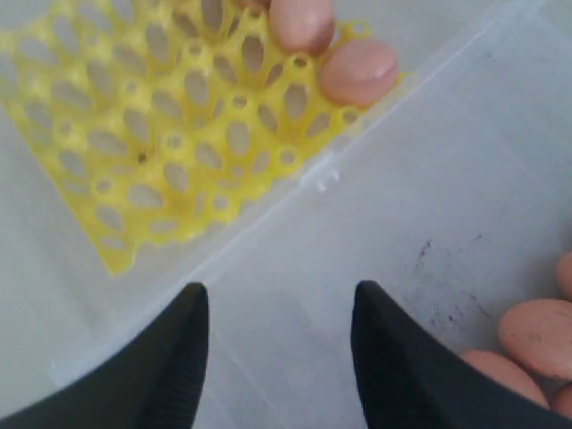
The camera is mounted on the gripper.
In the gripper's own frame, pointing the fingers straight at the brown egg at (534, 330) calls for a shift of 14 cm right and 8 cm down.
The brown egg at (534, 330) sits 19 cm from the gripper's fingertips.
